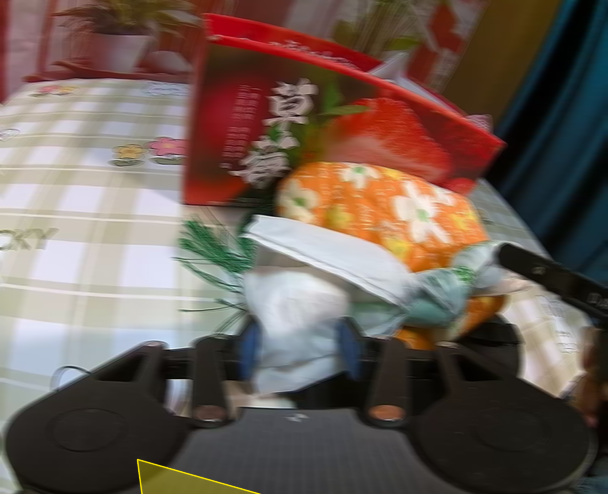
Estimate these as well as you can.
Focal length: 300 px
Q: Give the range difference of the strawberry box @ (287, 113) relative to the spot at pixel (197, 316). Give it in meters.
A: ~0.024 meters
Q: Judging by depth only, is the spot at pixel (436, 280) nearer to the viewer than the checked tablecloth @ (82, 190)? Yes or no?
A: yes
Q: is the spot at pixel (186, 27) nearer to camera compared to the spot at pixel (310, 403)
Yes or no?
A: no
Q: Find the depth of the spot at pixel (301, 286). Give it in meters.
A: ~0.146 meters
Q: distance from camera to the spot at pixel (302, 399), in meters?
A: ~0.140 meters
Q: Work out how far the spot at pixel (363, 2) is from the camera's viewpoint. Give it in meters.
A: ~0.447 meters
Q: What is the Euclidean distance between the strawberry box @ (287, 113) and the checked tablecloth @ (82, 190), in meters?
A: ~0.171 meters
